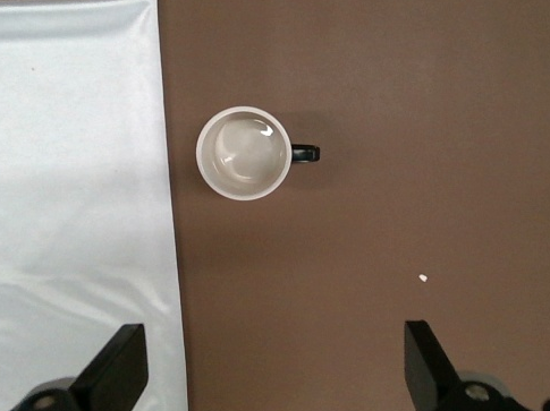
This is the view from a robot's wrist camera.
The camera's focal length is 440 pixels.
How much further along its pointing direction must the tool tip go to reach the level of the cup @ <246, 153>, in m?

0.367 m

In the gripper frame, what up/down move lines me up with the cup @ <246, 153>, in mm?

34 mm up

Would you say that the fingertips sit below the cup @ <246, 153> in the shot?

yes

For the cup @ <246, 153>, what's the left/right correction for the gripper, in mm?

56 mm left

